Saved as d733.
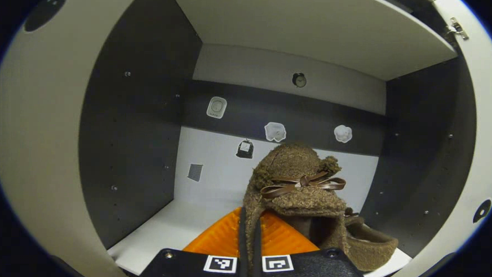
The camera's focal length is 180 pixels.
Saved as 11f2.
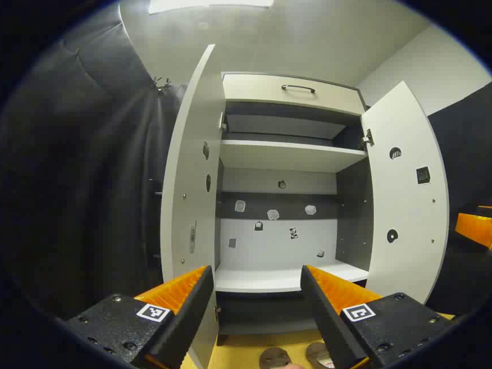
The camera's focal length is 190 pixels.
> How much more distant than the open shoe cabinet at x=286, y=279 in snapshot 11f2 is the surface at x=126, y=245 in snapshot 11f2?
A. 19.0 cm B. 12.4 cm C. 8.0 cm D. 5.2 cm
B
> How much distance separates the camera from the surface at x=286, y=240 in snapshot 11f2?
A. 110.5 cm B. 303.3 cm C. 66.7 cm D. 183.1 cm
C
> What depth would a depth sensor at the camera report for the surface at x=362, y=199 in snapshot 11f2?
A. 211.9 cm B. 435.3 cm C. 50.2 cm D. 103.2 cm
C
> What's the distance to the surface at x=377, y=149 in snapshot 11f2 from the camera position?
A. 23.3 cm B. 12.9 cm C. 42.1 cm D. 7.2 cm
C
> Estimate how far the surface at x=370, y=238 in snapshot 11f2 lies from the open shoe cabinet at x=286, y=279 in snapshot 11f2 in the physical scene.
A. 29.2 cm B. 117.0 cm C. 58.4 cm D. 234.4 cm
A
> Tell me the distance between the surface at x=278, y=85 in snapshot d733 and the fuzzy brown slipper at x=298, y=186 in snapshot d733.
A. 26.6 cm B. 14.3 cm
A
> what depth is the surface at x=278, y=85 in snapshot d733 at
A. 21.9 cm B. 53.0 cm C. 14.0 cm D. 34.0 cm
D
